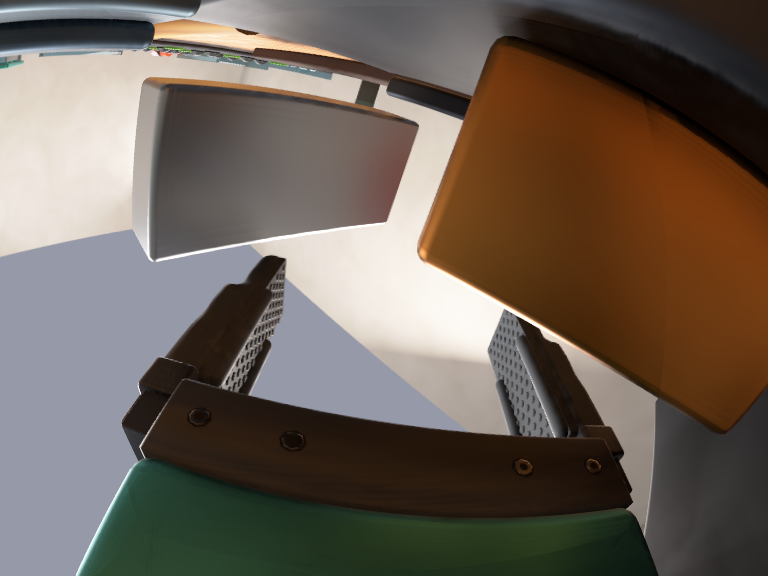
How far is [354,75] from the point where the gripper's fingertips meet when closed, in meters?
0.240

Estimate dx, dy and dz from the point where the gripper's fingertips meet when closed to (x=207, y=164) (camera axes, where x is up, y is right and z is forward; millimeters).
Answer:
(48, -61, -52)

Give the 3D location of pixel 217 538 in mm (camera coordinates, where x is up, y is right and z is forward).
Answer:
(-34, -23, 37)

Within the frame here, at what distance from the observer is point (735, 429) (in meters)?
0.055

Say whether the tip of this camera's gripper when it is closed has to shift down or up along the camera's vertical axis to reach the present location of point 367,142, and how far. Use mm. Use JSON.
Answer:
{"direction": "up", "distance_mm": 73}

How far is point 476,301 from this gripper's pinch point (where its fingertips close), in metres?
1.787

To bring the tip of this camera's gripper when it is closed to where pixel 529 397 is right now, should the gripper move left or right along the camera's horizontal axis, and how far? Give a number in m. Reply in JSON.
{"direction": "right", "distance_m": 0.045}

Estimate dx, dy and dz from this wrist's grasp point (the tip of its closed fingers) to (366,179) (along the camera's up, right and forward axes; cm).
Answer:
(6.0, -1.2, 1.2)

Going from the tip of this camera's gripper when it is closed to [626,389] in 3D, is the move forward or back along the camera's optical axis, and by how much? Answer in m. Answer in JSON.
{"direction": "forward", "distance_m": 1.269}

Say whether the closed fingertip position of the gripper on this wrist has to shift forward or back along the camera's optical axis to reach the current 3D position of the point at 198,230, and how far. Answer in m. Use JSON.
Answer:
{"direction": "back", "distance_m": 0.041}

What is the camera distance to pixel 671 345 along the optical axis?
0.036 m

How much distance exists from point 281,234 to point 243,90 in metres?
0.063

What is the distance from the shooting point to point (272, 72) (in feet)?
8.250

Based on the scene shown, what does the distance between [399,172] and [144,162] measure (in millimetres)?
125

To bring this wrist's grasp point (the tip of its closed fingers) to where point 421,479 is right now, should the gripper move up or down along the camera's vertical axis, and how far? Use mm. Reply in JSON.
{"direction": "down", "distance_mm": 24}

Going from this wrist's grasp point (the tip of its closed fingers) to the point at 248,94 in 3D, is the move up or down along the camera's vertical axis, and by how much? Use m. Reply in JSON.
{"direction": "up", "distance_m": 0.070}

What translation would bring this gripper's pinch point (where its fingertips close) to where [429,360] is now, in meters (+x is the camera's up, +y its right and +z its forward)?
(-0.435, 0.274, 2.004)

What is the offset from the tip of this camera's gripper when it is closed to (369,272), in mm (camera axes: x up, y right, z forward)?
(108, -97, 2156)

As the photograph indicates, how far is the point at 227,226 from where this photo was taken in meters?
0.121

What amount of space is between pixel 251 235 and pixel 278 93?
5.5cm
